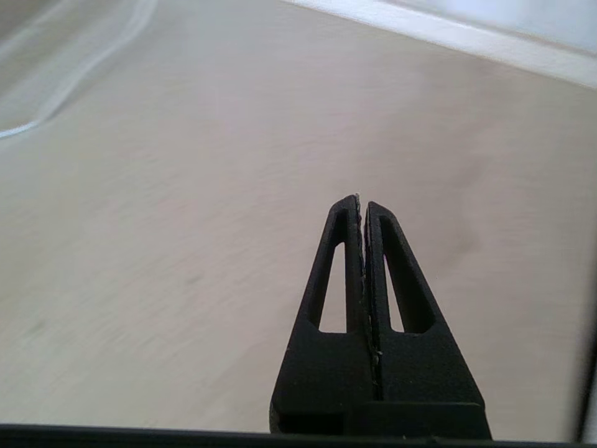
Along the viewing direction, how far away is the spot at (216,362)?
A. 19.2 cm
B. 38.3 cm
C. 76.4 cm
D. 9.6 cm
B. 38.3 cm
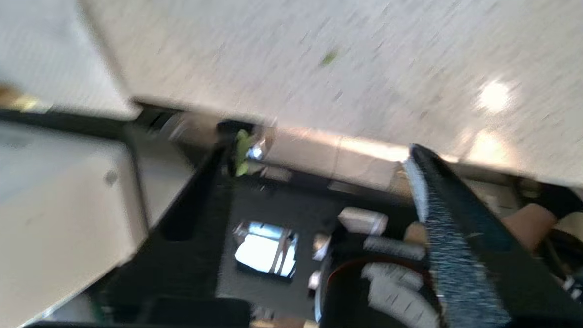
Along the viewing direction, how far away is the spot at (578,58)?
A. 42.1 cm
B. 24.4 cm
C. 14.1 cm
C. 14.1 cm
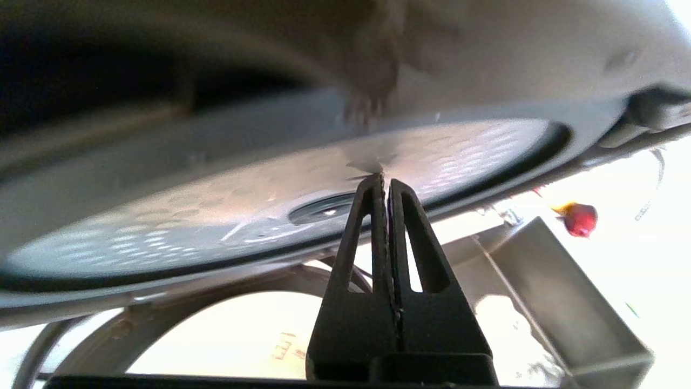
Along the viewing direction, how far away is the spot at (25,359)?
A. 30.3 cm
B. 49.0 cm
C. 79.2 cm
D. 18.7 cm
A. 30.3 cm
